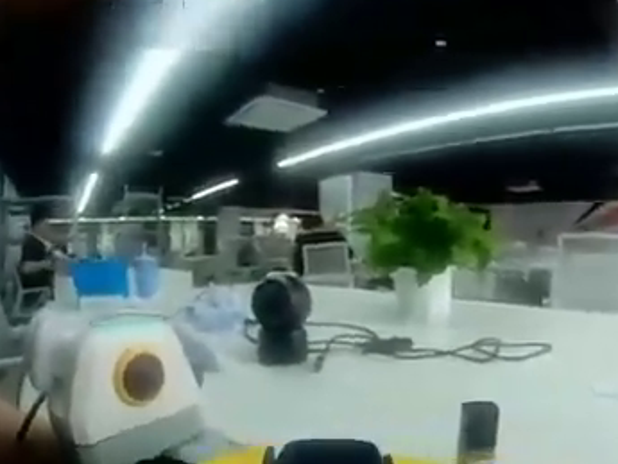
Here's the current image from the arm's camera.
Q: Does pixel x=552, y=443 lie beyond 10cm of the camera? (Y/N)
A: Y
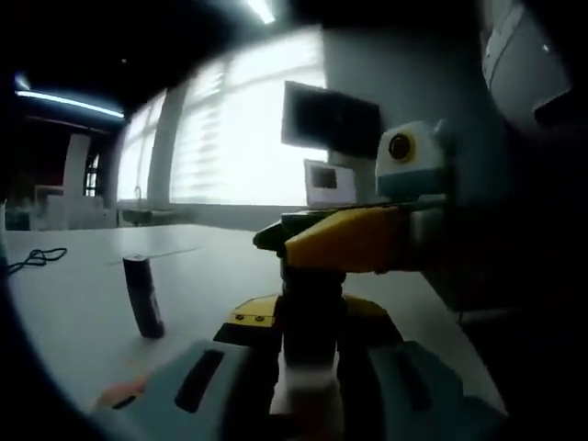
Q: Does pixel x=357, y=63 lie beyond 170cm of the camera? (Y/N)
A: N
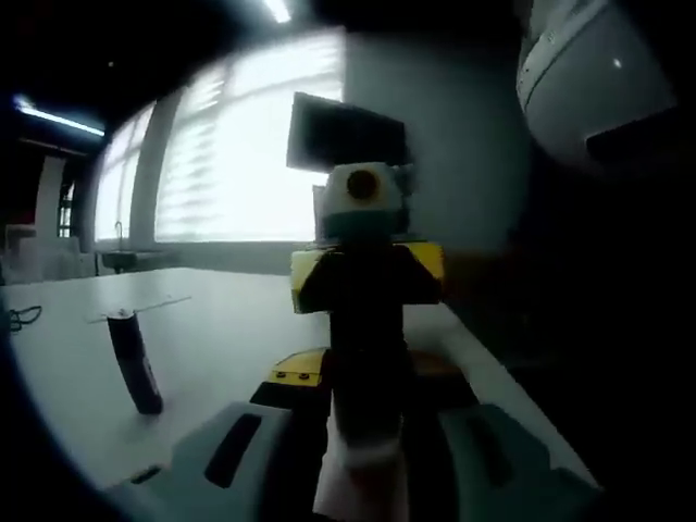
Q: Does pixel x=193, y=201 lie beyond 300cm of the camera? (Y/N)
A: N
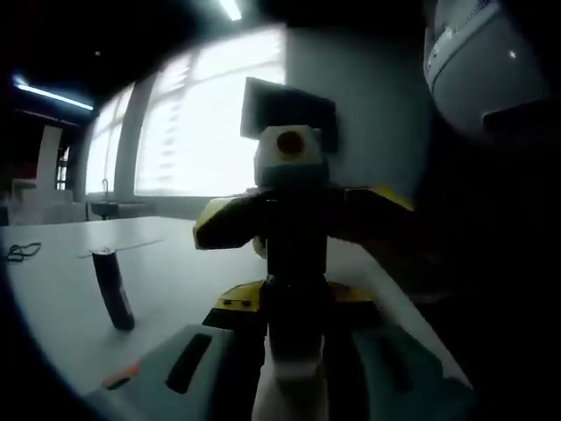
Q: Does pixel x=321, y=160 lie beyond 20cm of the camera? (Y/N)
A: N
